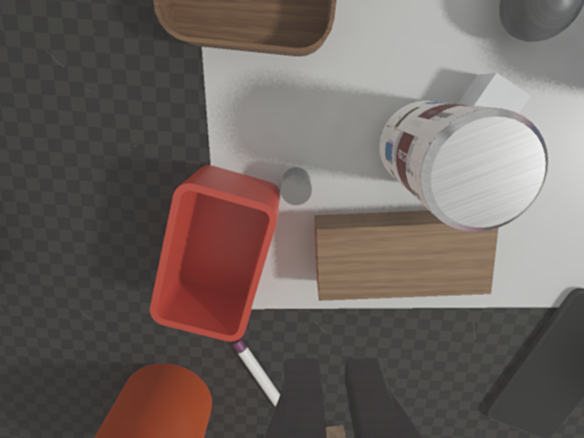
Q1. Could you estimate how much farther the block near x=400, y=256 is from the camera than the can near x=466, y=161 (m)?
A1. About 0.109 m

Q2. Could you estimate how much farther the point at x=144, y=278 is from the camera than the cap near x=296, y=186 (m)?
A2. About 0.061 m

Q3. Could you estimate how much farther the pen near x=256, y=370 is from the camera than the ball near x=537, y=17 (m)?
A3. About 0.127 m

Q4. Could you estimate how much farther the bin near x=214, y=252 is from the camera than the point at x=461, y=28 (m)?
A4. About 0.054 m

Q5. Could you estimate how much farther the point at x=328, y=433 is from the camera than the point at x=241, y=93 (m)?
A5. About 0.092 m

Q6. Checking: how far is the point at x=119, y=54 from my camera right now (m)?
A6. About 0.308 m

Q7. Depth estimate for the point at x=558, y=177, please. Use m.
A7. About 0.332 m

